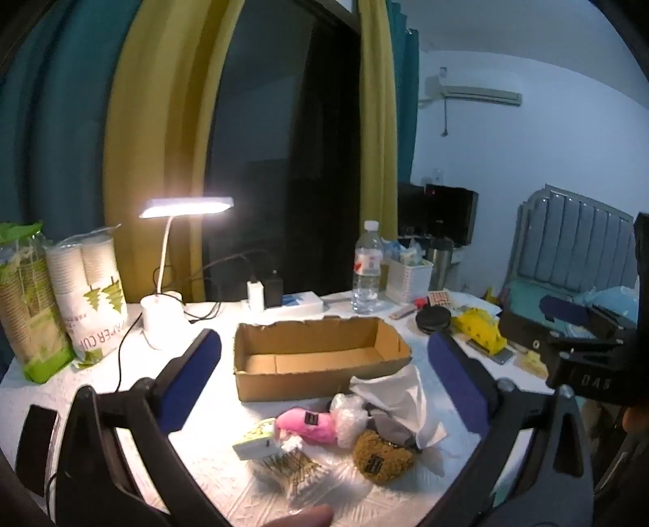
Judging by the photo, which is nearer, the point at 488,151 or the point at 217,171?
the point at 217,171

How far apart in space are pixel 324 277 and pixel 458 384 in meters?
1.225

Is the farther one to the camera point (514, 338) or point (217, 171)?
point (217, 171)

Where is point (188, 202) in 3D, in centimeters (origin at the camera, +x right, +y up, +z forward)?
(-18.2, 8.1, 29.7)

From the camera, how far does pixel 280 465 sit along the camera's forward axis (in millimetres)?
191

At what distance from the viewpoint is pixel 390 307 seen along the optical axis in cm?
63.9

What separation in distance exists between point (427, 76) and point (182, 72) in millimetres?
2344

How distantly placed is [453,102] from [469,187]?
85.6cm

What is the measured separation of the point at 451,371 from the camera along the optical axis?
85mm

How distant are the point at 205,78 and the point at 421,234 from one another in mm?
1867

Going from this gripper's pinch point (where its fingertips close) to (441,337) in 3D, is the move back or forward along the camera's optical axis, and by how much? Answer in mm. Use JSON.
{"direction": "back", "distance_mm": 32}

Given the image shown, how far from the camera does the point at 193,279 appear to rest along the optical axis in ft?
2.126

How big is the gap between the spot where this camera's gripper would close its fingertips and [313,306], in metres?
0.460

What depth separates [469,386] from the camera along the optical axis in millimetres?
69

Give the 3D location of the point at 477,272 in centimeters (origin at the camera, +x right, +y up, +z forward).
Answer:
(143.5, -9.9, 197.7)

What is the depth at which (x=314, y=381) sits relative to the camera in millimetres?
308

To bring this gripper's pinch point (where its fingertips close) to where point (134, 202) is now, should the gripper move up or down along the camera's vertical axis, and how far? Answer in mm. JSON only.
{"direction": "up", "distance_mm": 174}

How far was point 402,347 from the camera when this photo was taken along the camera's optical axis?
370 mm

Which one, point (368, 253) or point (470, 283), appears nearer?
point (368, 253)

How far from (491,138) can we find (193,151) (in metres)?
2.294

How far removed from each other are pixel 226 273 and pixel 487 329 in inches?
34.91

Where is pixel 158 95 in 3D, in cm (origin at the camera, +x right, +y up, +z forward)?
(-38.3, 39.1, 38.8)

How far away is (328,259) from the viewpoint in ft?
4.236

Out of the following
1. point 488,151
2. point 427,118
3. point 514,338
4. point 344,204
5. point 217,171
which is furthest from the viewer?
point 427,118

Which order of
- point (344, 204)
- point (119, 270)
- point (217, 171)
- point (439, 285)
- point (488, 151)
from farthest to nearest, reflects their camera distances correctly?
point (488, 151) → point (344, 204) → point (217, 171) → point (439, 285) → point (119, 270)

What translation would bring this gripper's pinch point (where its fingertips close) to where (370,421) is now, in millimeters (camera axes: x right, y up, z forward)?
(57, -155, 116)

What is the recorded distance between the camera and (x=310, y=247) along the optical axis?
3.902ft
